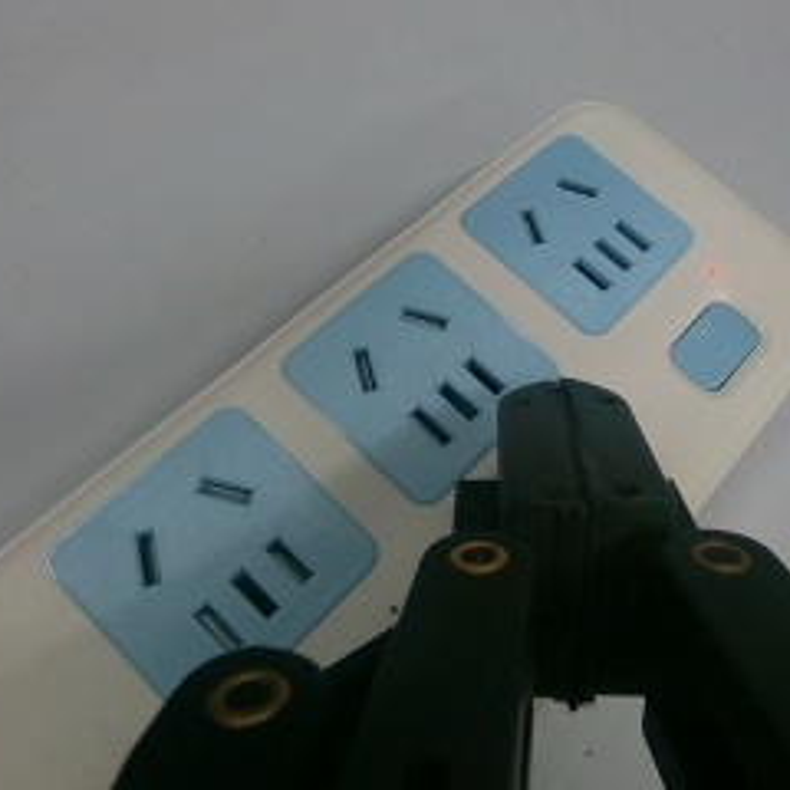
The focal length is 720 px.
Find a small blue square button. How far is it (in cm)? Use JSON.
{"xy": [715, 347], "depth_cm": 12.9}
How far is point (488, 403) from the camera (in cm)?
11.7
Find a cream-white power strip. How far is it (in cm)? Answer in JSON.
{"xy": [337, 413], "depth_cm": 11.2}
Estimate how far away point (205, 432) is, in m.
0.11
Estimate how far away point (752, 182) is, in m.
0.18
